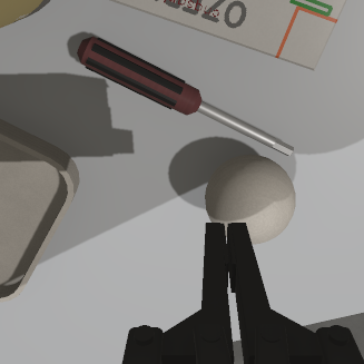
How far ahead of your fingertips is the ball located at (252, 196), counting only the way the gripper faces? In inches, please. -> 1.2 in from the fingertips.
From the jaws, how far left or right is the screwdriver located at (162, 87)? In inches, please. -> Maybe 0.9 in to the left.
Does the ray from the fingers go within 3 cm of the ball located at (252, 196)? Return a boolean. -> True
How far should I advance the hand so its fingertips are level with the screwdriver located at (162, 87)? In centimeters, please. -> It's 5.3 cm.
